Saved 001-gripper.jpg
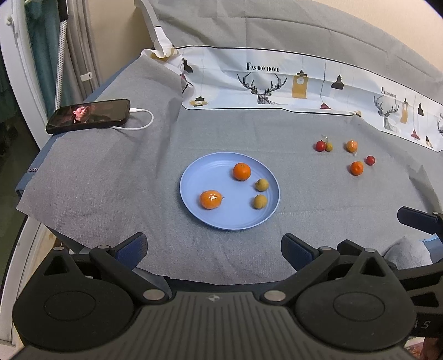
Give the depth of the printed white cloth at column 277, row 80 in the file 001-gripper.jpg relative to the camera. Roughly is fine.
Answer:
683 mm
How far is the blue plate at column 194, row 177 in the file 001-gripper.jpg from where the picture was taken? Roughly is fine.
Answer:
428 mm
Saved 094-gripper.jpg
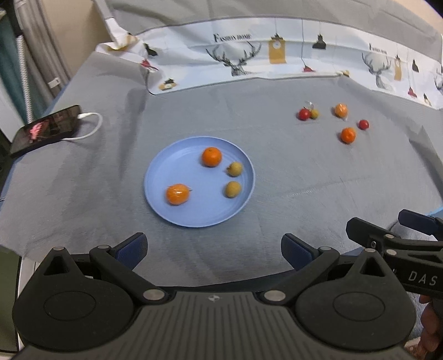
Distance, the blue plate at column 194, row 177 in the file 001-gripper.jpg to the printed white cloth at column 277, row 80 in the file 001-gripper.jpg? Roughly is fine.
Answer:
534 mm
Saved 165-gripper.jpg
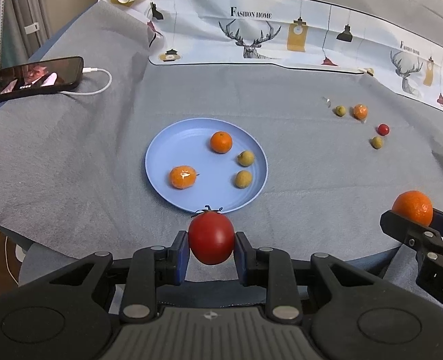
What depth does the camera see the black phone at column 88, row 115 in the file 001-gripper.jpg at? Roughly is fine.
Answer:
297 mm
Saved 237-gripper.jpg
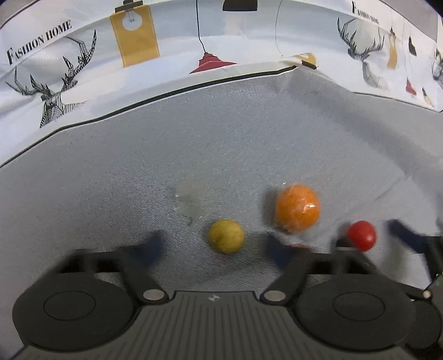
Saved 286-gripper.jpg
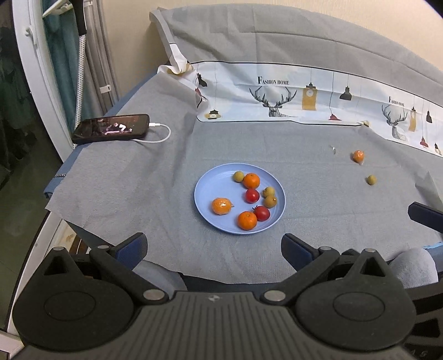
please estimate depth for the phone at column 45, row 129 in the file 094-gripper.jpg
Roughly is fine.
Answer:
256 mm
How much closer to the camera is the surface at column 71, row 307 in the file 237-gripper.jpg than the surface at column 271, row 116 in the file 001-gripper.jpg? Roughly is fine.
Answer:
583 mm
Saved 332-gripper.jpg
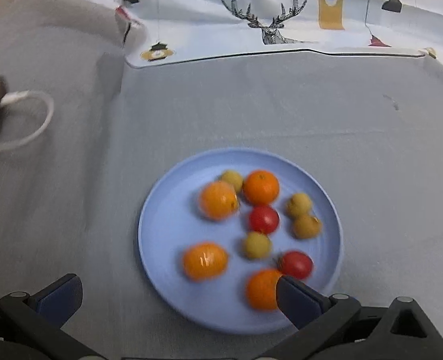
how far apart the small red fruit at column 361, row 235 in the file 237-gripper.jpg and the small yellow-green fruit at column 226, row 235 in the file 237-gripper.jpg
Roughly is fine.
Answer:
123 mm
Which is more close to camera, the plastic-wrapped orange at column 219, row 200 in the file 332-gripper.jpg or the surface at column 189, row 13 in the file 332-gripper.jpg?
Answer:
the plastic-wrapped orange at column 219, row 200 in the file 332-gripper.jpg
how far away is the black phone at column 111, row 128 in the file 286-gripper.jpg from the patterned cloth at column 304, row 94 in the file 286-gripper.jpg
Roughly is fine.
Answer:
708 mm
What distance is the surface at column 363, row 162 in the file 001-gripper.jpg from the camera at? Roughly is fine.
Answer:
514 mm
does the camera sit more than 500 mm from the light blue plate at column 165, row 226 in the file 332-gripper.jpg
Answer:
no
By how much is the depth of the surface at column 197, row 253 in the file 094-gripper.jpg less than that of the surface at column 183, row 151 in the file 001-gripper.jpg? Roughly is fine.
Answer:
181 mm
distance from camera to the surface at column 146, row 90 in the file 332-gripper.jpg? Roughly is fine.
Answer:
442 mm
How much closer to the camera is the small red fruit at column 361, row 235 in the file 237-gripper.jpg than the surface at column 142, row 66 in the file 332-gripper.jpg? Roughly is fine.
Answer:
342 mm
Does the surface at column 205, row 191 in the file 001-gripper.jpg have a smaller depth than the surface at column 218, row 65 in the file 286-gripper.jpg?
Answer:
yes
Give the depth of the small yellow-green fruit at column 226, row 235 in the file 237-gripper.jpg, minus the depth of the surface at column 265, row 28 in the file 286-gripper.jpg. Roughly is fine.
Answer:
-434 mm
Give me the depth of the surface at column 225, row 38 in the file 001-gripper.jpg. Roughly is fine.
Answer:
585 mm
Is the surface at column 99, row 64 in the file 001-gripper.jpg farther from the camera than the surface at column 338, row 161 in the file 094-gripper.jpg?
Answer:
yes
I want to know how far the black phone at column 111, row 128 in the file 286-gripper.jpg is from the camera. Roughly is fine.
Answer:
360 mm
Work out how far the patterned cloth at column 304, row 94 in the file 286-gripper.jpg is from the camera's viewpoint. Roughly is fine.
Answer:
710 mm
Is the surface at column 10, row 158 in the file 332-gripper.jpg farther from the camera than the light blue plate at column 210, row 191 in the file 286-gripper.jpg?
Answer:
no
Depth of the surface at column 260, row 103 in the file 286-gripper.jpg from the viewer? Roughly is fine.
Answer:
757 mm
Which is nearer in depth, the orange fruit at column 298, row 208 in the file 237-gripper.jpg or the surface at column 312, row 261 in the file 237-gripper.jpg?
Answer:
the surface at column 312, row 261 in the file 237-gripper.jpg
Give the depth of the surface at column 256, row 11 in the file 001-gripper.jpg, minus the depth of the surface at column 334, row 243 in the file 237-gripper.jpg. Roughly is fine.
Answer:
362 mm
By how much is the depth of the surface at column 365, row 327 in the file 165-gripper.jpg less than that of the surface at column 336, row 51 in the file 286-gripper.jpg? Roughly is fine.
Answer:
522 mm
